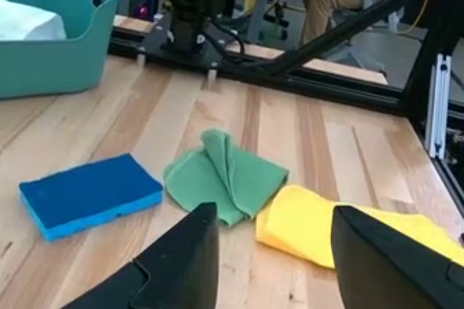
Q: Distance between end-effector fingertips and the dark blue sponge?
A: approx. 32.2 cm
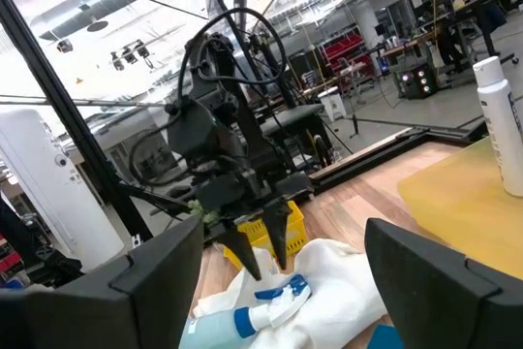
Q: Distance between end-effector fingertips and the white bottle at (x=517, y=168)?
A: approx. 43.4 cm
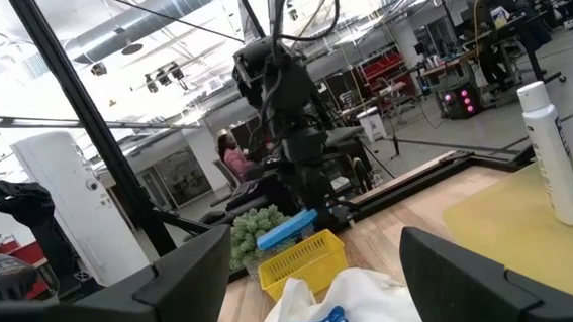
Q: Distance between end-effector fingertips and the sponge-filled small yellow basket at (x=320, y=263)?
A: approx. 43.8 cm
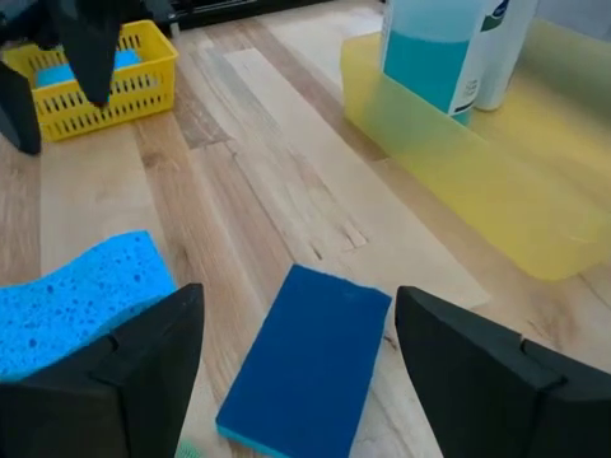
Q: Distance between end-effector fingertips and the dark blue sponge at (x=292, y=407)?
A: approx. 11.0 cm
